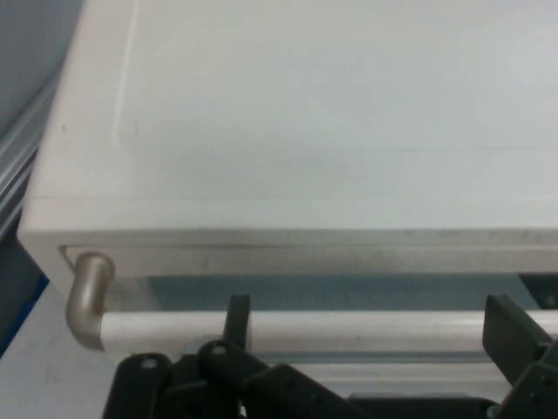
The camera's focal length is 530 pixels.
From where the camera sits, does the pale handle bar at 349,329 lie nearer than the spot at 150,161? Reply YES or NO. YES.
Are the camera and the spot at 146,351 less than 0.53m apart? Reply YES or NO. YES.
Distance of the spot at 460,81 from the lens? Tell me briefly. It's about 0.366m away.
Guess how far the spot at 541,122 is from the lens. Tell me briefly. It's 0.347m away.
Tell me the distance between the camera and the spot at 219,191. Tell me briefly. About 0.311m from the camera.
The spot at 187,106 vs the spot at 1,253, which is nearer the lens? Tell me briefly. That's the spot at 187,106.
Using depth, how far is the pale handle bar at 349,329 from the spot at 187,106? Tell me briefly. approx 0.179m
